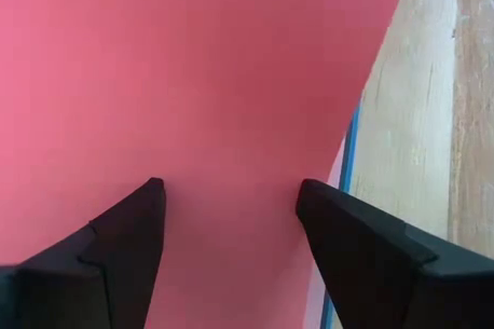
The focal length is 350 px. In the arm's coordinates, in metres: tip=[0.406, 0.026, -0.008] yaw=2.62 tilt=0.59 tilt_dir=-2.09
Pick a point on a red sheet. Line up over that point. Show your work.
Red sheet: at (127, 59)
Spot straight below the gripper: (237, 198)
Offset right in the picture ≈ -0.033 m
Offset up in the picture ≈ 0.042 m
Picture right, in the arm's axes = (cos(yaw), sin(yaw)) = (cos(2.62), sin(2.62)) = (-0.867, 0.498)
Picture up, in the arm's axes = (-sin(yaw), cos(yaw)) = (-0.498, -0.867)
Move = offset right × picture right + offset up × picture up = -0.033 × (-0.867, 0.498) + 0.042 × (-0.498, -0.867) = (0.008, -0.053) m
Goal = tip + move = (0.406, 0.026) + (0.008, -0.053) = (0.414, -0.027) m
Distance to move = √(0.008² + (-0.053)²) = 0.054 m
Lined up to begin with (within 0.02 m)? 0.054 ≥ 0.02, so no
